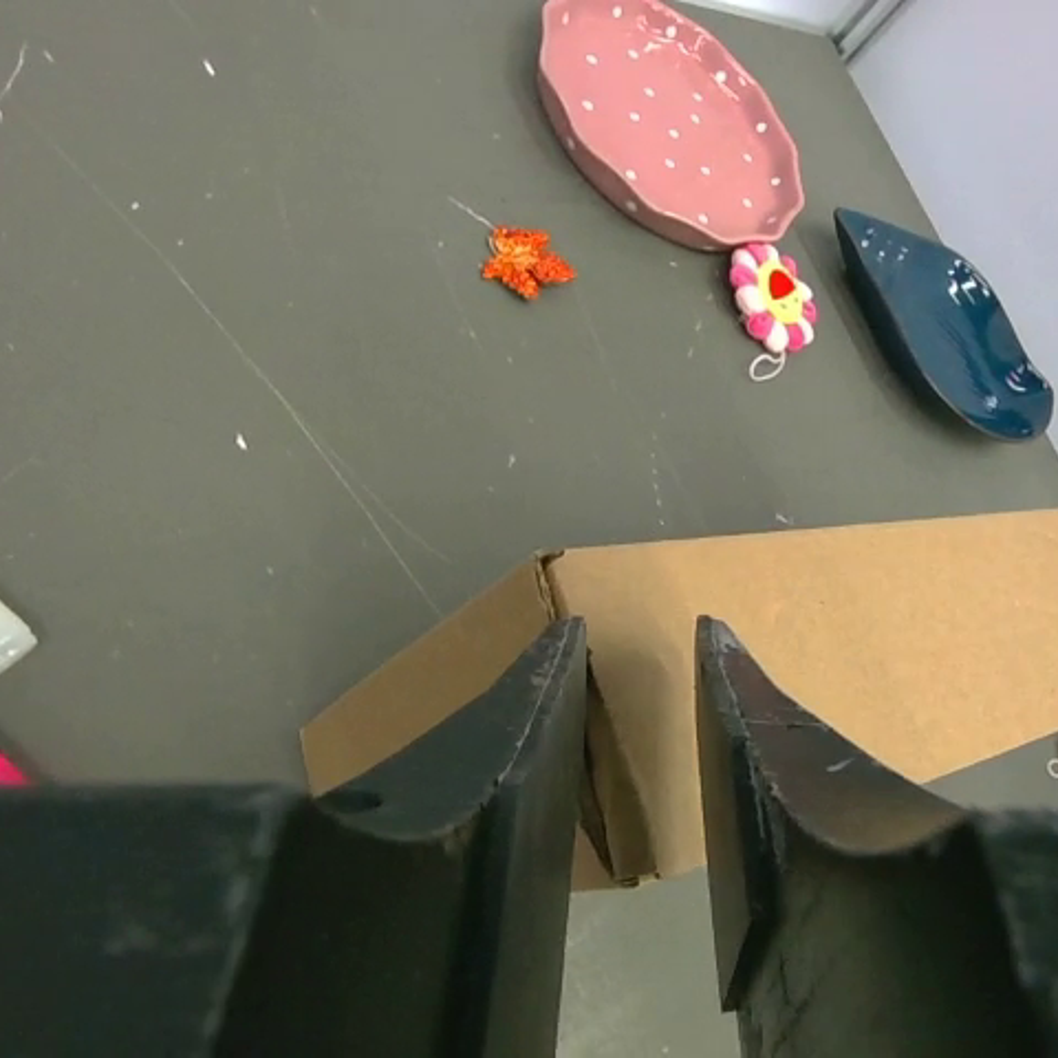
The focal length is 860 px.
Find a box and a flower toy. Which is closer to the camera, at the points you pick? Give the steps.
Box: pixel (946, 640), depth ≈ 20.7 cm
Flower toy: pixel (776, 303), depth ≈ 51.3 cm
Comparison: 20.7 < 51.3
Closer to the camera: box
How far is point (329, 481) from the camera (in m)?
0.34
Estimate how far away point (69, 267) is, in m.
0.31
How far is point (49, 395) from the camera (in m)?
0.29
